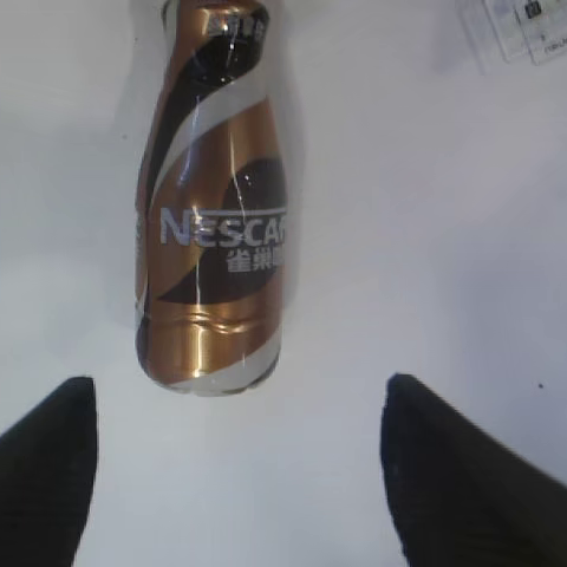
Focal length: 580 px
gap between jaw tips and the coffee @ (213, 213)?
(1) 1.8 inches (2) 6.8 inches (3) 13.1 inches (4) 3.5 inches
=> 4
